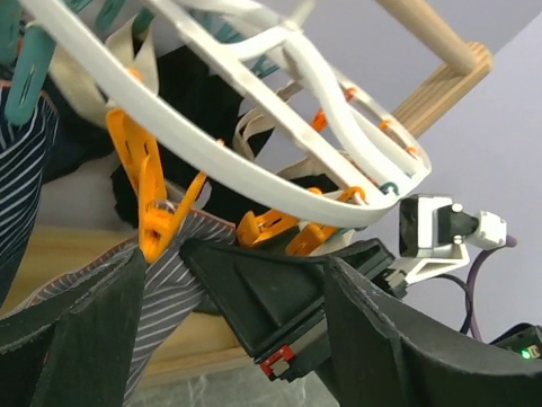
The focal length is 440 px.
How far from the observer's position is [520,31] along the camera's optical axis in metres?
0.818

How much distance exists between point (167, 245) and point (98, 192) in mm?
438

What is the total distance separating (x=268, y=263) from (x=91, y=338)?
16.7cm

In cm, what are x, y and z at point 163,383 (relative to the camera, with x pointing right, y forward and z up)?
(-15.7, 63.3, -26.4)

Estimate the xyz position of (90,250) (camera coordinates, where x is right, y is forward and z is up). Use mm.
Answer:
(-286, 684, -75)

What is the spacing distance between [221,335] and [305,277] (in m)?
0.549

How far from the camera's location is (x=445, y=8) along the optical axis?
2.206ft

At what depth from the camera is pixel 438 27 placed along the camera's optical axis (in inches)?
17.68

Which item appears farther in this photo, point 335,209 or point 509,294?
point 509,294

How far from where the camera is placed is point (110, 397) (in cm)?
11.3

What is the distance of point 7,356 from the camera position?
0.215 ft

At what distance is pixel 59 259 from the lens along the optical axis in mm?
646

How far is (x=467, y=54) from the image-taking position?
0.510 metres

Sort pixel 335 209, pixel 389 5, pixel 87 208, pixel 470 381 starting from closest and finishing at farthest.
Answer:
1. pixel 470 381
2. pixel 335 209
3. pixel 389 5
4. pixel 87 208

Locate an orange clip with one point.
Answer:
[153,192]

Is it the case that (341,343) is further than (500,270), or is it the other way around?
(500,270)

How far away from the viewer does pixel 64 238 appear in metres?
0.641

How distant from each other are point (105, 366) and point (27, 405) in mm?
38
